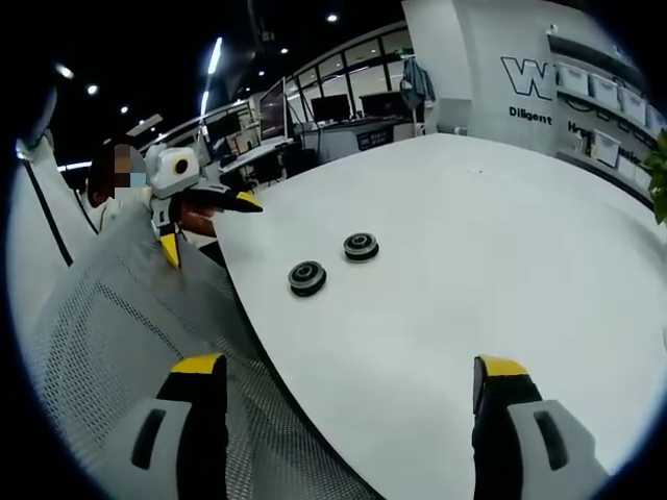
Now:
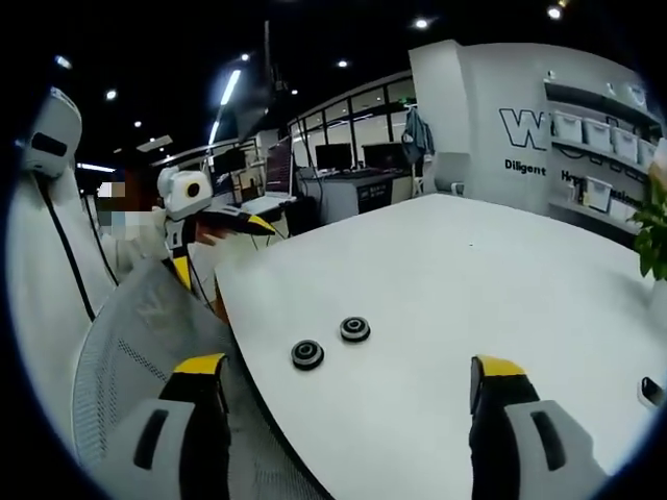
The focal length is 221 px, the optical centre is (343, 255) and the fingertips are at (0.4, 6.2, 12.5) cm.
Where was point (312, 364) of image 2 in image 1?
[312, 286]
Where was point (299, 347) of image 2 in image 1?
[297, 269]
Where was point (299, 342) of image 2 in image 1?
[298, 264]
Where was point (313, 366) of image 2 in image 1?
[313, 290]
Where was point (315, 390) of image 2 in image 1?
[315, 318]
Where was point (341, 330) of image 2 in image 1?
[345, 248]
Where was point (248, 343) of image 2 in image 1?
[242, 274]
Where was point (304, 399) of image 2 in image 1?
[303, 329]
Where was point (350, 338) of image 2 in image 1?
[356, 254]
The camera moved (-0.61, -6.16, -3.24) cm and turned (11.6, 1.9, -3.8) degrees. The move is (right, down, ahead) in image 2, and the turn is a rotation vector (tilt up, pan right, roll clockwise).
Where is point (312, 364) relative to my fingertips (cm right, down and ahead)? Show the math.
Same point in image 1: (312, 286)
Lens distortion: too large to triangulate
Estimated depth ≈ 26.2 cm
Right of the camera ≈ -4.1 cm
Down from the camera ≈ 14.1 cm
Offset = (right, down, depth) − fingertips = (-4.1, 14.1, 26.2) − (0.4, 6.2, 12.5) = (-4.5, 7.9, 13.7) cm
Between the fingers? no
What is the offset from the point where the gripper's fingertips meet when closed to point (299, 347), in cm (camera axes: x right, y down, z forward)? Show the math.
Same point in image 1: (297, 269)
Lens distortion: too large to triangulate
Estimated depth ≈ 28.6 cm
Right of the camera ≈ -6.1 cm
Down from the camera ≈ 12.8 cm
Offset = (right, down, depth) − fingertips = (-6.1, 12.8, 28.6) − (0.4, 6.2, 12.5) = (-6.5, 6.6, 16.1) cm
Between the fingers? no
